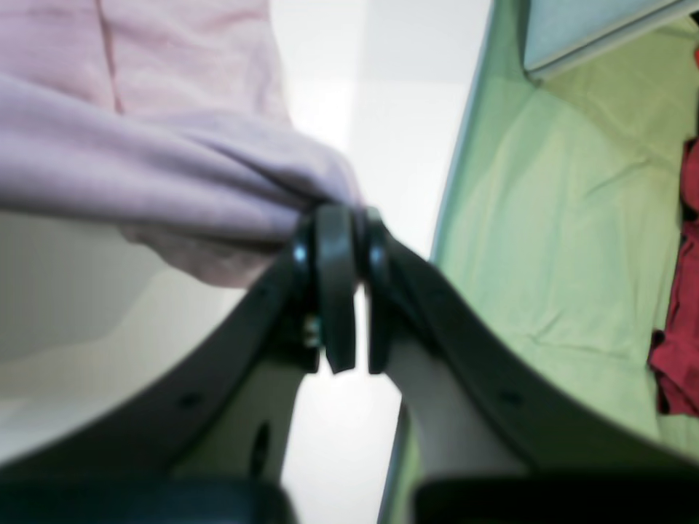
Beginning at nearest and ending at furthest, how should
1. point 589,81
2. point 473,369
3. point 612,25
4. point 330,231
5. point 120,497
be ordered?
point 120,497, point 473,369, point 330,231, point 612,25, point 589,81

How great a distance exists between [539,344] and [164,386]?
39.3cm

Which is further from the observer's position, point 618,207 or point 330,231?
point 618,207

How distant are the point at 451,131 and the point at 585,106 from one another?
18.7 cm

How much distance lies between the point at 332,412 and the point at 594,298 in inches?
12.41

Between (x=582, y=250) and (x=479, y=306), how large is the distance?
6.04 inches

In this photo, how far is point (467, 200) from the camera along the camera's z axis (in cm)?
33.7

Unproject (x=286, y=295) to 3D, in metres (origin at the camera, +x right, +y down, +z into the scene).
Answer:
(-0.013, 0.007, 0.084)

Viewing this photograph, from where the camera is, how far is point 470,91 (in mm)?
340

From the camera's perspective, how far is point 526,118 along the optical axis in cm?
36.9

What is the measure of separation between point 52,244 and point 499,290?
1.070 feet

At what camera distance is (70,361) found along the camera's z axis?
0.209 metres

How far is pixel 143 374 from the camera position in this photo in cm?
22.5

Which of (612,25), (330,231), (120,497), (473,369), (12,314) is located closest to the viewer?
(120,497)

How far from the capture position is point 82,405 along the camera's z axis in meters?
0.212

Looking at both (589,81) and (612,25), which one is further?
(589,81)

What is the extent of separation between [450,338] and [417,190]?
25.7 centimetres

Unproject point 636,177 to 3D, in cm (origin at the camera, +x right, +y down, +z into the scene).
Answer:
(33.1, -9.7, 45.5)

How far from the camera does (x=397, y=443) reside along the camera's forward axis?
1.009 feet

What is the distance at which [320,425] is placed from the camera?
27.8 cm

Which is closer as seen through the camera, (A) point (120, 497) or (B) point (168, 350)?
(A) point (120, 497)

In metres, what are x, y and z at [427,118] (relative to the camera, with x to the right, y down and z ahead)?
(0.063, -0.115, 0.319)

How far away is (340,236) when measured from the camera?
96 millimetres
